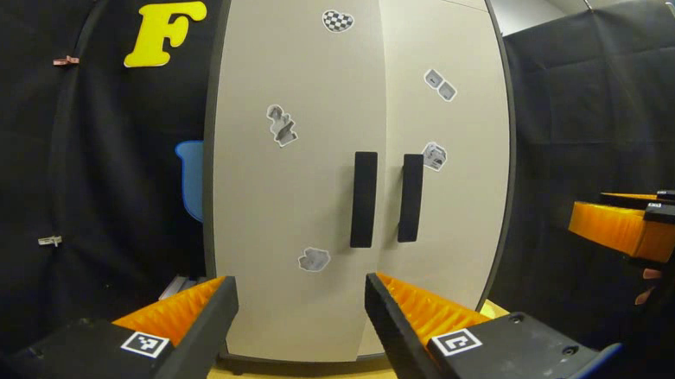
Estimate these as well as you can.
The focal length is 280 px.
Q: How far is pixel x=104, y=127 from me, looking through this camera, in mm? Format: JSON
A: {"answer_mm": 670}
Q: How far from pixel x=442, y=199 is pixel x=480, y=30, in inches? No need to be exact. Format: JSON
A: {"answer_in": 16}
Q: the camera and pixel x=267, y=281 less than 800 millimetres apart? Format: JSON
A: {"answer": true}
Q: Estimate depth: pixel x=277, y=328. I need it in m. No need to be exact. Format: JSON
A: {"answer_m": 0.43}
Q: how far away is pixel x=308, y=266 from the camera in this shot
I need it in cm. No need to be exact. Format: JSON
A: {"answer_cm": 42}
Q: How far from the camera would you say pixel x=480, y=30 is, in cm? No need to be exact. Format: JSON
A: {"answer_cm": 43}
